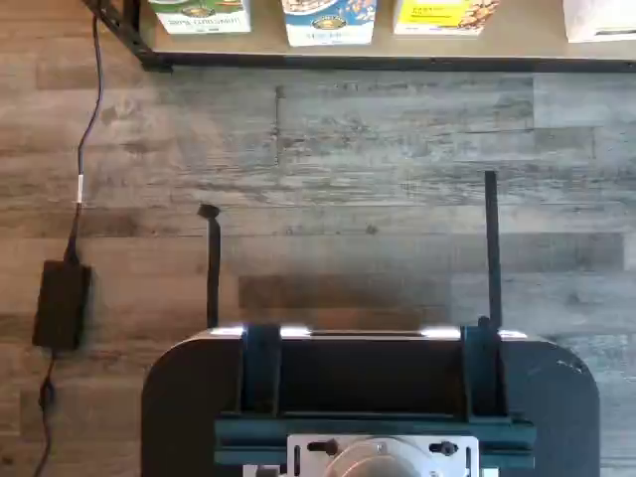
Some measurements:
Where along the depth axis is the point at column 297, row 136, counting from the camera (m)? Answer in a sentence.
I'd estimate 0.992 meters.
Please determine how far apart the point at column 435, row 94 and the power adapter seen at column 63, row 304 are. Use m. Tell me briefly.
roughly 0.698 meters
